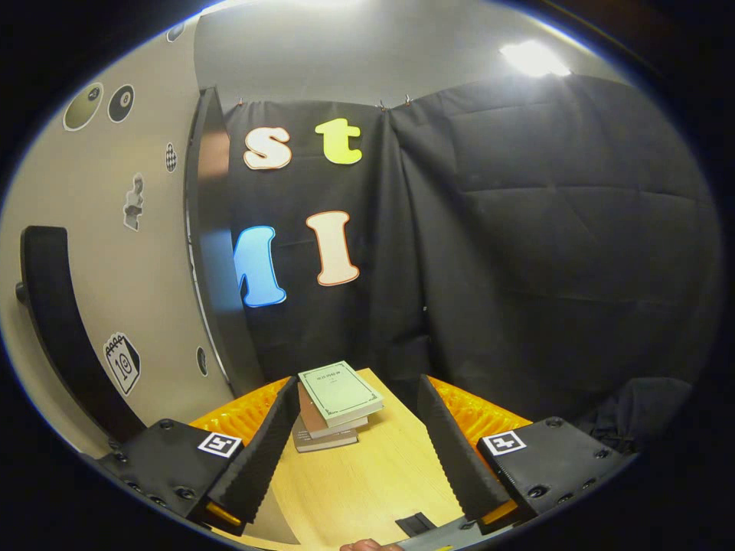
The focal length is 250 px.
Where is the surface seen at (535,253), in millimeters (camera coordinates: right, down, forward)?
(548, -84, 664)

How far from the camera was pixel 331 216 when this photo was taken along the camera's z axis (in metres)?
0.924

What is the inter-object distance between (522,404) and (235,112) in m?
1.752

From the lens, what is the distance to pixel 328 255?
0.928 metres

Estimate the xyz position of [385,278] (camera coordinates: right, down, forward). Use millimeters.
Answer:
(74, 16, 1008)

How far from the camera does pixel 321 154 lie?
0.890m

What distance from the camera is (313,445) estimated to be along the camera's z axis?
478mm

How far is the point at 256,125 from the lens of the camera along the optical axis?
73.5 centimetres

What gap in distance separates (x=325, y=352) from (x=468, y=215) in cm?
82.6

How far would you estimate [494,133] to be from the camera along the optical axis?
2.265 feet

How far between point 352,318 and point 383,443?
593 millimetres

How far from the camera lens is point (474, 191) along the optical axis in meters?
0.803

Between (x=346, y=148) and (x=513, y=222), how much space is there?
29.93 inches

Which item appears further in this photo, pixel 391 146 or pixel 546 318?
pixel 391 146

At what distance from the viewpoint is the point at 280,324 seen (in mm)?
853

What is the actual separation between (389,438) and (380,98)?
1.696 meters

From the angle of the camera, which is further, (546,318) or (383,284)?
(383,284)

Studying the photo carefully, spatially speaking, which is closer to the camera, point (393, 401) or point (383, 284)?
point (393, 401)

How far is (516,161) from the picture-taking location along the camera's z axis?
65.8 centimetres

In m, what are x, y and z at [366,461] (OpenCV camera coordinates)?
(0.004, 0.511, 0.433)

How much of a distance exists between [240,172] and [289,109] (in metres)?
0.418
